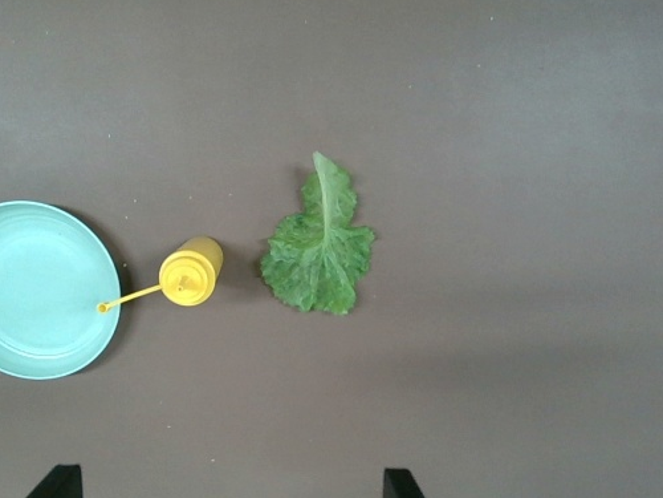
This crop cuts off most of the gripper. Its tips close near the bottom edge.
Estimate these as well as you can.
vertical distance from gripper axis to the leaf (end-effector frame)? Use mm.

up by 49 mm

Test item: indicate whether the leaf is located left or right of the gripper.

right

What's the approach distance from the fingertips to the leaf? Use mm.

394 mm

